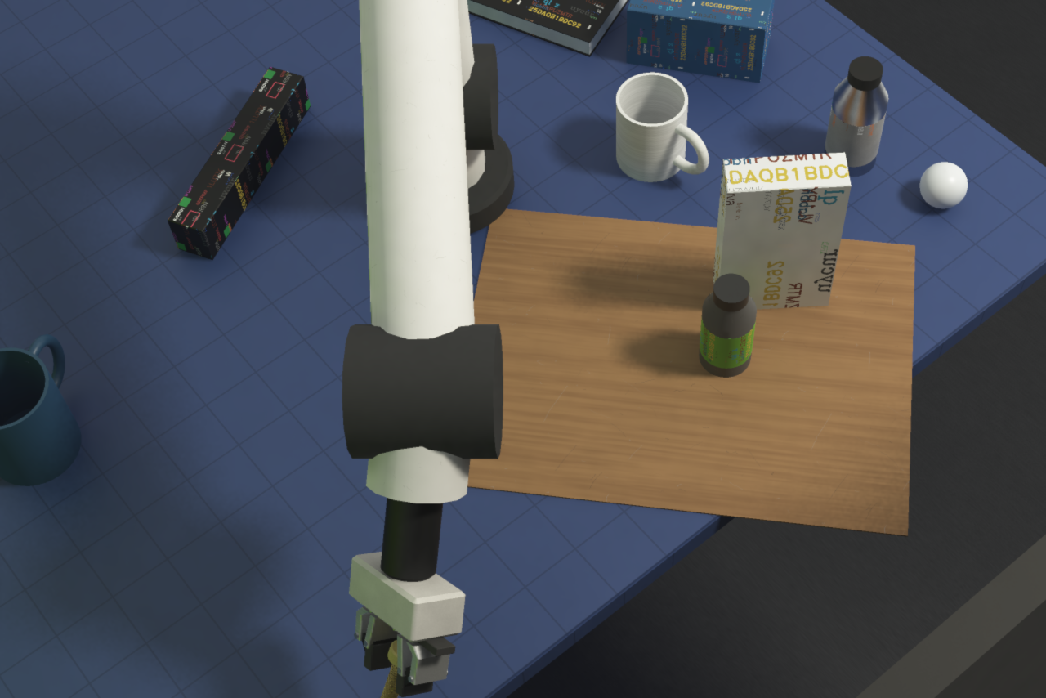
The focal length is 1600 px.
Can you tell how far the mug near x=656, y=141 is from the camera? -> 1.47 m
In the actual world, the mug near x=656, y=141 is how far from the point at x=178, y=395? -> 0.49 m
Give me the depth of the box near x=239, y=163. -> 1.50 m
I'm trying to tell which is farther from the camera, the bottle near x=727, y=327 or the point at x=431, y=430. -> The bottle near x=727, y=327
Tell me how far into the scene the point at x=511, y=24 sits, measured from the camera. -> 1.64 m
i need the depth for the point at x=24, y=436 -> 1.31 m
